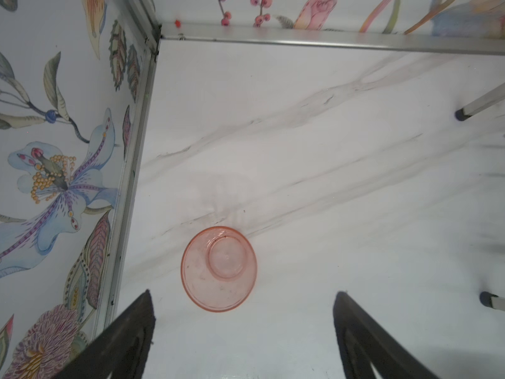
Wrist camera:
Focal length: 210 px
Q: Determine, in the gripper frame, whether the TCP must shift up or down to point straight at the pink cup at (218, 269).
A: The gripper should go down.
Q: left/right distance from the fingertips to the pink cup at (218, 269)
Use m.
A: Best guess: 0.030 meters left.
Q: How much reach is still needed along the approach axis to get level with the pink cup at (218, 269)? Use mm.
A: Approx. 141 millimeters.
